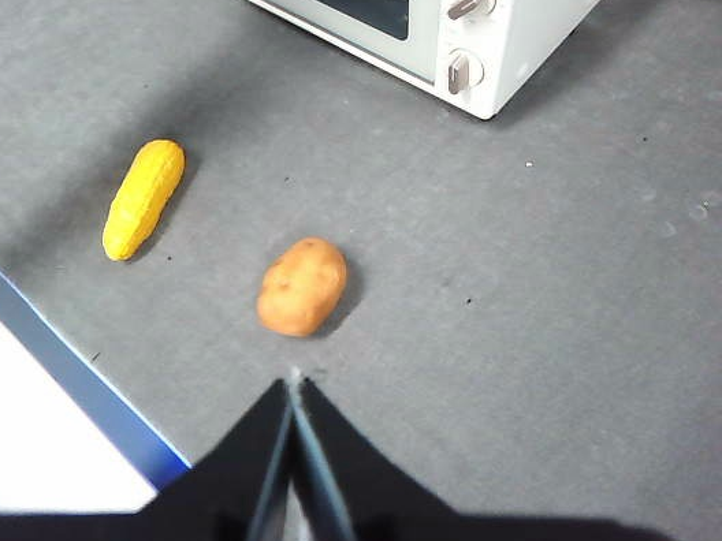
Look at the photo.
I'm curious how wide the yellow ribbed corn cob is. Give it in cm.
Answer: 4.5 cm.
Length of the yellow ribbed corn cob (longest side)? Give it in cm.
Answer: 13.0 cm.
